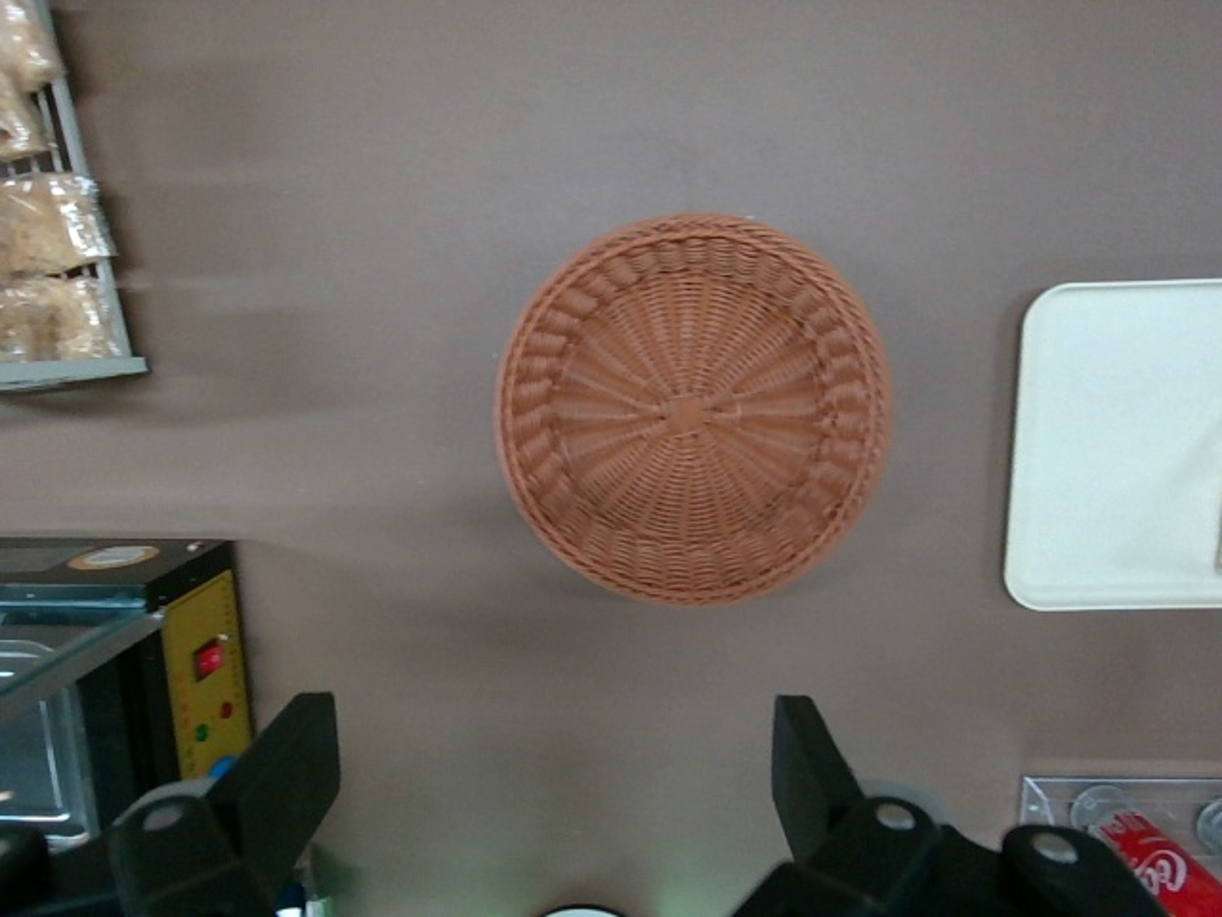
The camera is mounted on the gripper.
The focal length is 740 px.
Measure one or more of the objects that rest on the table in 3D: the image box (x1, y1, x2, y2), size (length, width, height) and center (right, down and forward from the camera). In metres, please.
brown wicker basket: [496, 214, 890, 606], [0.284, 0.283, 0.057], [0.062, -0.032, 0.576] m

